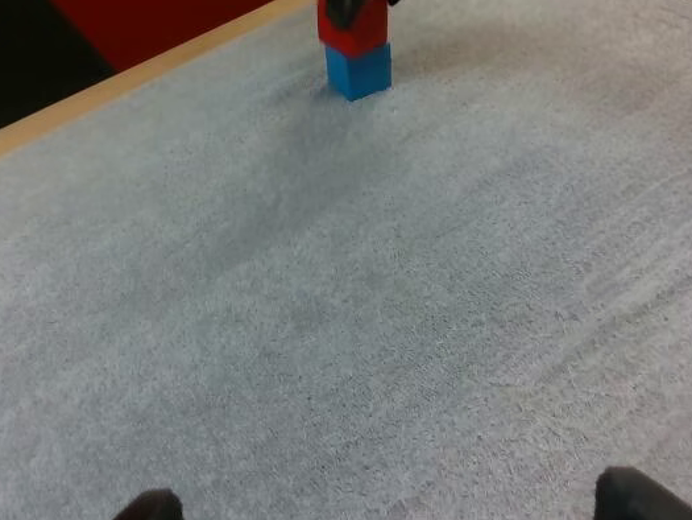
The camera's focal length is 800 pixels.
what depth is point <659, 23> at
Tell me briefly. About 28 inches from the camera.
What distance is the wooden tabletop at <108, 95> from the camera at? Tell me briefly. Depth: 28 inches.
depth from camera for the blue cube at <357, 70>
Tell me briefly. About 25 inches.
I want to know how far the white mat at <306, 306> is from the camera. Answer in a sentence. That's 20 inches.
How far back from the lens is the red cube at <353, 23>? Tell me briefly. Close to 24 inches.
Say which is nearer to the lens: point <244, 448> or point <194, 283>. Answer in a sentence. It looks like point <244, 448> is nearer.
